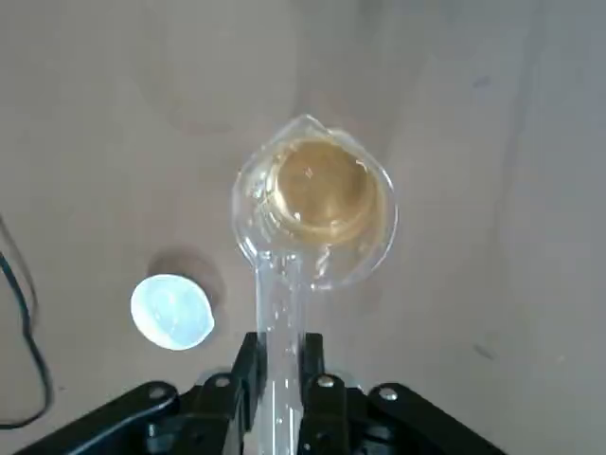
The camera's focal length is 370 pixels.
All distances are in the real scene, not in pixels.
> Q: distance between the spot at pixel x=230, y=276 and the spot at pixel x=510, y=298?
Estimated: 8.6 in.
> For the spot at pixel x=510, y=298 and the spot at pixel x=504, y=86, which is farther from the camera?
Probably the spot at pixel x=510, y=298.
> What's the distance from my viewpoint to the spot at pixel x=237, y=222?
Maybe 10.7 in.
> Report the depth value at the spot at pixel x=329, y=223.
I'd estimate 10.1 in.
